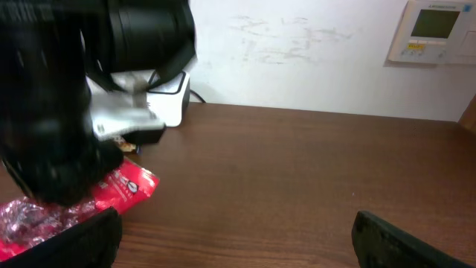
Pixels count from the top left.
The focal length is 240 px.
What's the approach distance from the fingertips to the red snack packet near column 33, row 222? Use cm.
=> Approximately 10.5cm.
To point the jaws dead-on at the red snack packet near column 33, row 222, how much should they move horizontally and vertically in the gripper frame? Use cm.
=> Shift 20.0cm left and 10.7cm down.
